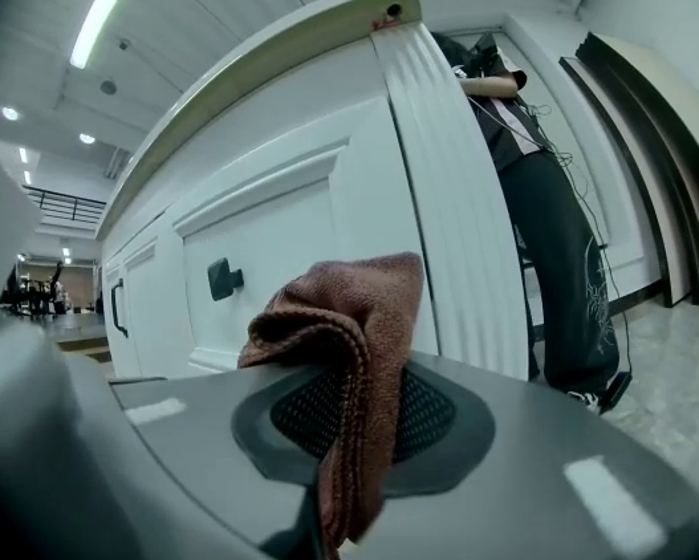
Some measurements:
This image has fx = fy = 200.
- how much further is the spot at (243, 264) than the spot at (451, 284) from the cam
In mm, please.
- 62 mm
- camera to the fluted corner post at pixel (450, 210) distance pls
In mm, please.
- 98 mm
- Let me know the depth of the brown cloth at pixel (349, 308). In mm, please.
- 91 mm
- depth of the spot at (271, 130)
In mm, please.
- 142 mm
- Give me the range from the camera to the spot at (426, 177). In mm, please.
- 101 mm
